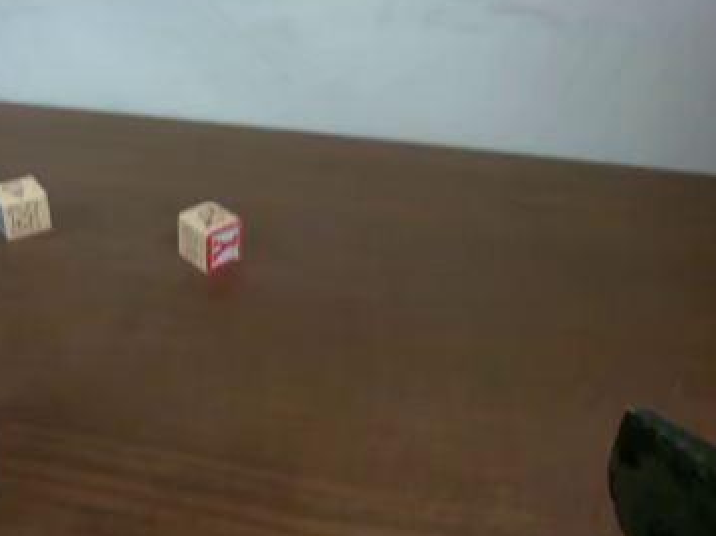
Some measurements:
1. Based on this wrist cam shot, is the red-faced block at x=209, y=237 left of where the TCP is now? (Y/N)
Y
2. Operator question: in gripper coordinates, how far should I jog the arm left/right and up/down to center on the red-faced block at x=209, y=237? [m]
left: 0.058 m and down: 0.118 m
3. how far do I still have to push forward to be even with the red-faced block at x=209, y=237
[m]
0.290 m
